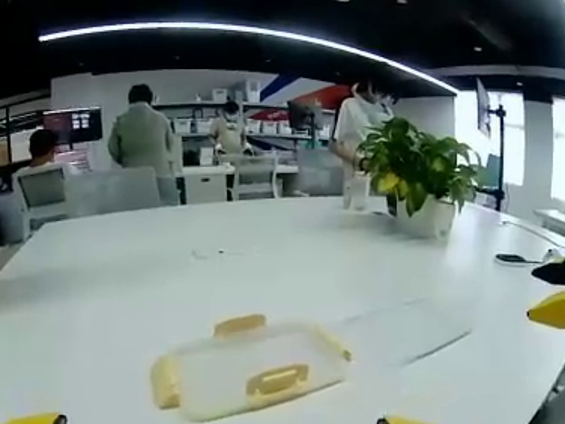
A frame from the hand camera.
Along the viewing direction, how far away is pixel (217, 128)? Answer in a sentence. In camera coordinates, pixel (217, 128) has a depth of 5497mm.
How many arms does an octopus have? An octopus has eight arms.
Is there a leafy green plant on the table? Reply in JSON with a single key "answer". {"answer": "yes"}
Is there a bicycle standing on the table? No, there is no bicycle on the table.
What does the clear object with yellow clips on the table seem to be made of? It seems to be made of plastic.
